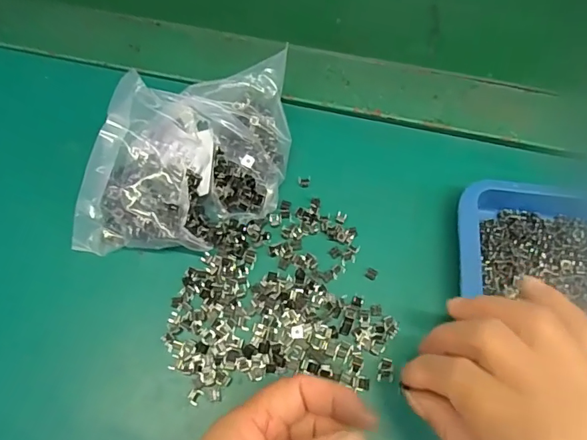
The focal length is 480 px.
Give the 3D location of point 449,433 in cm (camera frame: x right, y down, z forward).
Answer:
(7.3, 10.0, 22.5)

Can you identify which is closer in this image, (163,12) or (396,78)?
(396,78)

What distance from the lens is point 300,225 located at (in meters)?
0.322

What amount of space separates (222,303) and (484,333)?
0.505 ft

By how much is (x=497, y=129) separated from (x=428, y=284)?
0.133 m

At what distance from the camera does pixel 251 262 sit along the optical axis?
1.022 ft

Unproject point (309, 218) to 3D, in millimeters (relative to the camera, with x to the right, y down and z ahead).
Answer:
(11, -1, 324)

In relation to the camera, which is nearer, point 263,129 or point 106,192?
point 106,192

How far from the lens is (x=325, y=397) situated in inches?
9.50

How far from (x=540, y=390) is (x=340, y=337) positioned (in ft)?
0.406

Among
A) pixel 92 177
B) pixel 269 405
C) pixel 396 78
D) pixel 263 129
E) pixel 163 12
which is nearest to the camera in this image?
pixel 269 405

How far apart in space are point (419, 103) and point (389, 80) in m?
0.030

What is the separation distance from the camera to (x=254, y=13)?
1119 mm

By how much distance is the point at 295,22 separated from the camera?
116.3cm

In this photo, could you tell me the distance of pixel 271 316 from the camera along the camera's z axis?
0.976 feet

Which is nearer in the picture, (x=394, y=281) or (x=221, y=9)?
(x=394, y=281)

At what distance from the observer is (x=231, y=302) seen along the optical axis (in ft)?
0.982

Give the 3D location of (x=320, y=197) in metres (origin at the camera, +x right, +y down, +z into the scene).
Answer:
(0.019, -0.015, 0.333)

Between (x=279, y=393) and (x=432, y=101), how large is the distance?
242mm

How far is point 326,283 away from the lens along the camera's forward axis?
1.012 feet

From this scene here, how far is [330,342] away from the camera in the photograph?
0.963 feet

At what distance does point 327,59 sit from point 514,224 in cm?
18.4

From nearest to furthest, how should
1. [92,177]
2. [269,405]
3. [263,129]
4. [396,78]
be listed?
1. [269,405]
2. [92,177]
3. [263,129]
4. [396,78]
